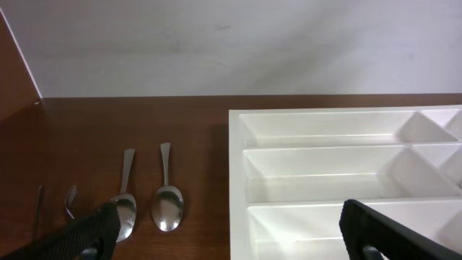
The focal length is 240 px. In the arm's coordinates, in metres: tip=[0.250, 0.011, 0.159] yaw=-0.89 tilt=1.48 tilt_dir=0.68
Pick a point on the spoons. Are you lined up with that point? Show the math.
Spoons: at (167, 204)
Going straight down, the gripper lands: below the image
Error right in the image ≈ -0.085 m
Error up in the image ≈ 0.142 m
Image right, in the arm's axes = (cos(yaw), sin(yaw)) = (cos(-0.89), sin(-0.89)) = (0.629, -0.777)
Image up, in the arm's axes = (-sin(yaw), cos(yaw)) = (0.777, 0.629)
Move = error right × image right + error up × image up = -0.085 × (0.629, -0.777) + 0.142 × (0.777, 0.629) = (0.057, 0.155) m
Target = tip + move = (0.250, 0.011) + (0.057, 0.155) = (0.307, 0.166) m
Length of the move = √(0.057² + 0.155²) = 0.165 m
Lined up (within 0.02 m)? 0.165 ≥ 0.02, so no
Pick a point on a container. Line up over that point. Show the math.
Container: at (238, 173)
Going straight down, the gripper lands: below the image
Error right in the image ≈ 0.006 m
Error up in the image ≈ 0.158 m
Image right, in the arm's axes = (cos(yaw), sin(yaw)) = (cos(-0.89), sin(-0.89)) = (0.629, -0.777)
Image up, in the arm's axes = (-sin(yaw), cos(yaw)) = (0.777, 0.629)
Move = error right × image right + error up × image up = 0.006 × (0.629, -0.777) + 0.158 × (0.777, 0.629) = (0.127, 0.095) m
Target = tip + move = (0.250, 0.011) + (0.127, 0.095) = (0.377, 0.106) m
Length of the move = √(0.127² + 0.095²) = 0.159 m
Lined up before moving (within 0.02 m)? 0.159 ≥ 0.02, so no
